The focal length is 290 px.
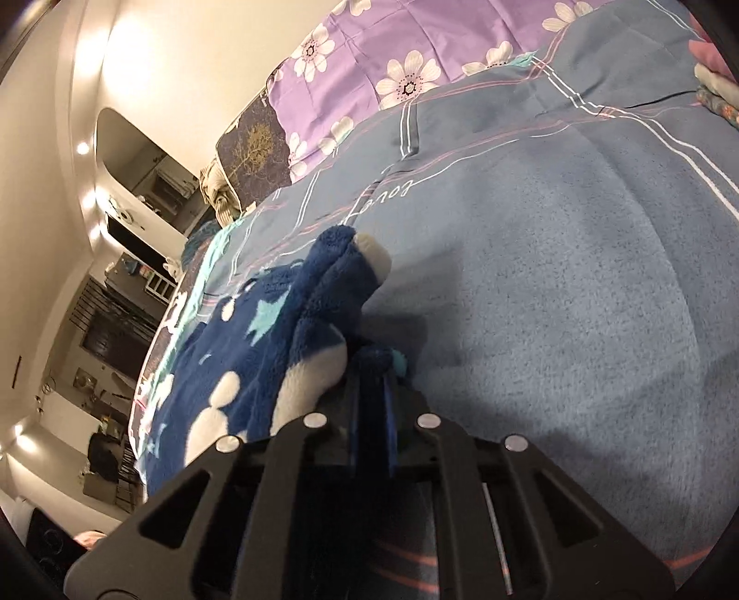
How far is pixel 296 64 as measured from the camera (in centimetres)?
84.7

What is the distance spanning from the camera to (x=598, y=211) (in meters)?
0.093

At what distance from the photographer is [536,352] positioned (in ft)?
0.299

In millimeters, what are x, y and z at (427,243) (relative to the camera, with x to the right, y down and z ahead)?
(38, -32, 177)

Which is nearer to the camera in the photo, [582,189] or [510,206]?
[582,189]

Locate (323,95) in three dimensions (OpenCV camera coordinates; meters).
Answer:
(-0.171, -0.734, 0.854)

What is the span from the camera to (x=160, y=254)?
278.4 centimetres

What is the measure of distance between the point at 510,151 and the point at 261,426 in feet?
0.759

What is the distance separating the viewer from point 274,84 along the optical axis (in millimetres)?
947

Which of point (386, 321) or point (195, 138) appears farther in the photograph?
point (195, 138)

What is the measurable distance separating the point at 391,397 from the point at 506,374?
0.045 meters

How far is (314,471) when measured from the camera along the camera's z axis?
0.211ft

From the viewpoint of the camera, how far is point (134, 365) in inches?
127.32

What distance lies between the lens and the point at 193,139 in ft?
4.483

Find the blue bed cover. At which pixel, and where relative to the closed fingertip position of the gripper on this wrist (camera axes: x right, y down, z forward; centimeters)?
[554,277], offset (7.6, -4.3, -3.0)

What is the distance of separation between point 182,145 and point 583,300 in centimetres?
216.0

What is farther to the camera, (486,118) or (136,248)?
(136,248)
